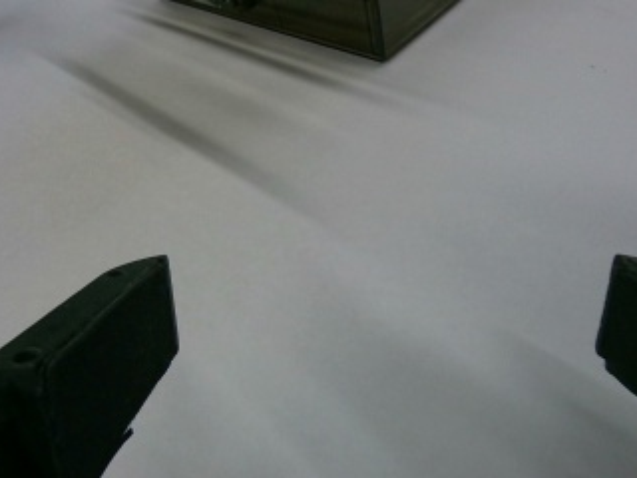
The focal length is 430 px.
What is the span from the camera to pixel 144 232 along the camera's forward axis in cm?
18.6

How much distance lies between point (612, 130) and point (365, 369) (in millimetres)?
130

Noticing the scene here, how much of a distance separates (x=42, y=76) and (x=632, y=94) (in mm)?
357

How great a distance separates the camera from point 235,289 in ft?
0.51

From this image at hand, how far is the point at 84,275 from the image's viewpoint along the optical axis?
0.18 meters

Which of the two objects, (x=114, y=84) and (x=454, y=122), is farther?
(x=114, y=84)

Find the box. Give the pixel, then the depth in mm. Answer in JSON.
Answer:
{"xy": [363, 24], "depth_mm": 212}

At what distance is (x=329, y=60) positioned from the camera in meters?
0.24

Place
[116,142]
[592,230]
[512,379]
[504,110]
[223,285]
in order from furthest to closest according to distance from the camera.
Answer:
[116,142] > [504,110] > [223,285] > [592,230] > [512,379]

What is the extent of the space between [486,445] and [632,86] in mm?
157

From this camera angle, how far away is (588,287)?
4.83 inches

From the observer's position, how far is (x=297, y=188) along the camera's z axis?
0.590 ft

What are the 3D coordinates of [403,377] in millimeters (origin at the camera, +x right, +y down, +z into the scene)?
(24, 39, 121)

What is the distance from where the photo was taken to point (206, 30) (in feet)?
0.98

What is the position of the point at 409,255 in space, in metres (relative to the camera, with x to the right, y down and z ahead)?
(0.031, 0.006, 0.146)

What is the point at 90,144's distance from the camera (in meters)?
0.24

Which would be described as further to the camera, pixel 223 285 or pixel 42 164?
pixel 42 164

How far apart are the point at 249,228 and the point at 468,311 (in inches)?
3.49
